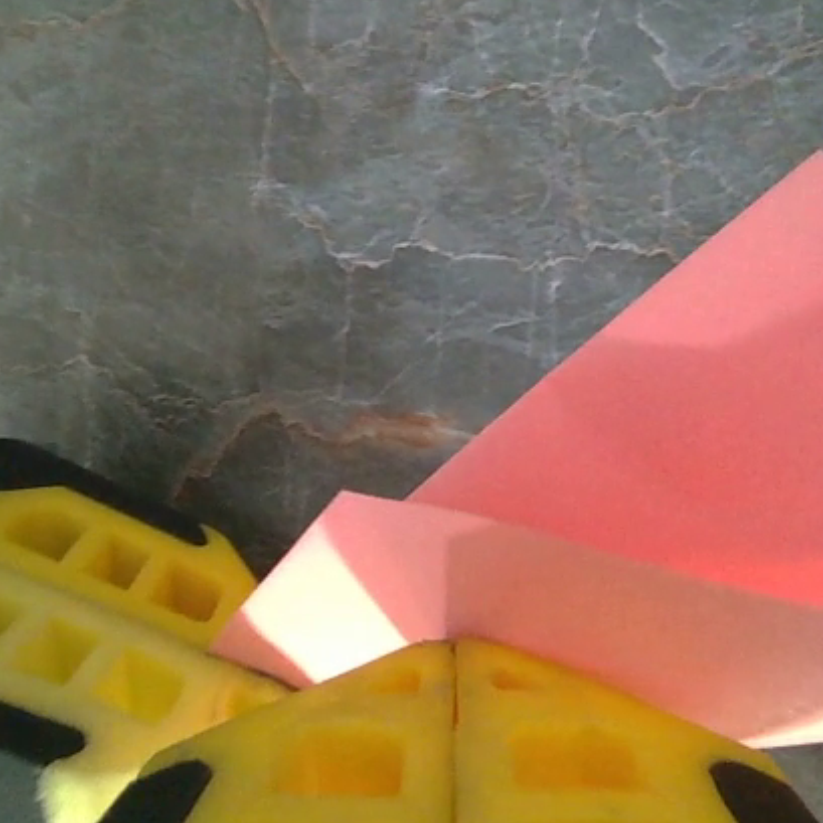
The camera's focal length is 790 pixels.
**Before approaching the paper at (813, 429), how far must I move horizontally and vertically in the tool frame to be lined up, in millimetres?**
Aligning the claw with the paper at (813, 429) in the gripper's frame takes 44 mm to the right and 24 mm up.

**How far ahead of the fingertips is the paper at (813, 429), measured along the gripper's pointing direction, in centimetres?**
1.8 cm forward.

